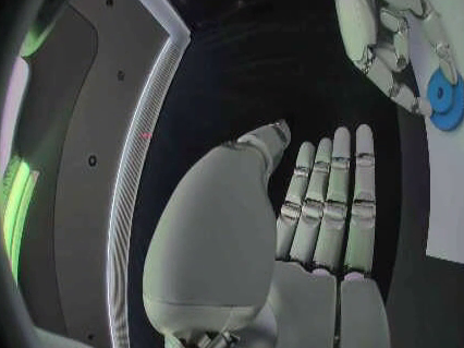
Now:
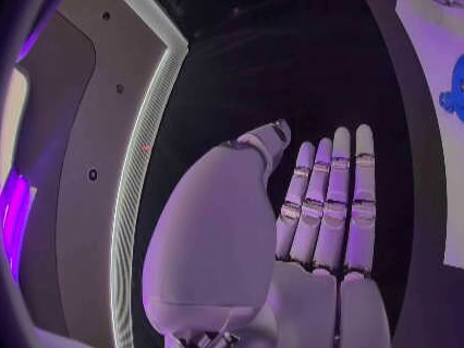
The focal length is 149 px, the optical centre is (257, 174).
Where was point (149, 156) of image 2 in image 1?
[148, 144]
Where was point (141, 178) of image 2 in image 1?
[139, 166]
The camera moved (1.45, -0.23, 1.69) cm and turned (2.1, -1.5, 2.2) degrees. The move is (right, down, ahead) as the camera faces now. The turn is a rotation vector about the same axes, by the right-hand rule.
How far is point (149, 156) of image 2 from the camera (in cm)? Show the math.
Match in image 1: (148, 144)
Lens distortion: too large to triangulate
Depth by eye ≈ 111.0 cm
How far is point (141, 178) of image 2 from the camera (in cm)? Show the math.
Match in image 1: (139, 166)
Lens distortion: too large to triangulate
Depth by eye ≈ 103.5 cm
